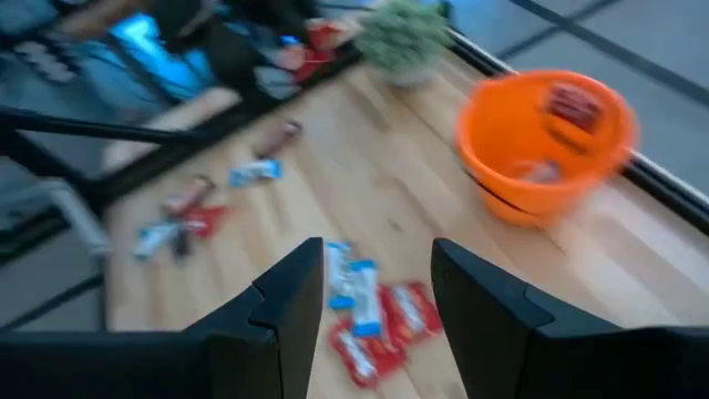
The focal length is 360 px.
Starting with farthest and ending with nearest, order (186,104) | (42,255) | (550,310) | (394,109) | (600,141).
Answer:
(186,104) > (42,255) > (394,109) > (600,141) > (550,310)

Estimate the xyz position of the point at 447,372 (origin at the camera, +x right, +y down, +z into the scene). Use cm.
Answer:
(10.3, 19.2, 39.1)

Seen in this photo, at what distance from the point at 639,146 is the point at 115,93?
93.94 inches

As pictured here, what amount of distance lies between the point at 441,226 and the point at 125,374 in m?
0.47

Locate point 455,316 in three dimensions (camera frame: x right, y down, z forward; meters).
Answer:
(0.025, 0.029, 0.087)

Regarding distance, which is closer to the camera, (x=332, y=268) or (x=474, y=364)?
(x=474, y=364)

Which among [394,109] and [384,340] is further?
[394,109]

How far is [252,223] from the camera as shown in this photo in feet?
1.91

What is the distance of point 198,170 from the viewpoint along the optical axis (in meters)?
0.69

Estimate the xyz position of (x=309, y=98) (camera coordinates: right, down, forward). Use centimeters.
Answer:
(-8.4, -19.5, 71.9)

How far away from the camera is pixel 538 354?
5.6 cm

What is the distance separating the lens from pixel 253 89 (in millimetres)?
695

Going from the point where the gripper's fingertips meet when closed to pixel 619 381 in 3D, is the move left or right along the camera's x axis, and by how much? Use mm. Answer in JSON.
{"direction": "right", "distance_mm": 21}

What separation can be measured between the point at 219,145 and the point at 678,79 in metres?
1.85

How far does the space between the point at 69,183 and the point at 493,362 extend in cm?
78.7

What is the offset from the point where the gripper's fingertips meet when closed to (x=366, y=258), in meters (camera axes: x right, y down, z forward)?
(0.009, 0.066, 0.384)

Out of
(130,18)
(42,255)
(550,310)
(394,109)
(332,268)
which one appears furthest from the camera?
(130,18)

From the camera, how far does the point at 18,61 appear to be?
1.63m

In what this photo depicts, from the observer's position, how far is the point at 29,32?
5.303 feet

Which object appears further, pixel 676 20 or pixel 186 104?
pixel 676 20

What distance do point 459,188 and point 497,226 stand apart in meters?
0.08

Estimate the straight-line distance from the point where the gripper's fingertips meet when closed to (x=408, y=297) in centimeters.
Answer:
34.1

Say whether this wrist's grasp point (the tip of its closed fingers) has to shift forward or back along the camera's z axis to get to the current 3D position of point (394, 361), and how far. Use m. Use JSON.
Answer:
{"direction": "forward", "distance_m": 0.296}

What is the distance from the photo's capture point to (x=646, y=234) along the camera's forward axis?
41.2 cm

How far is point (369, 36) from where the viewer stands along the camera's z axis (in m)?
0.58

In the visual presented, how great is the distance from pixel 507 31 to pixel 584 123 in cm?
183.3

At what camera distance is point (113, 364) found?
36mm
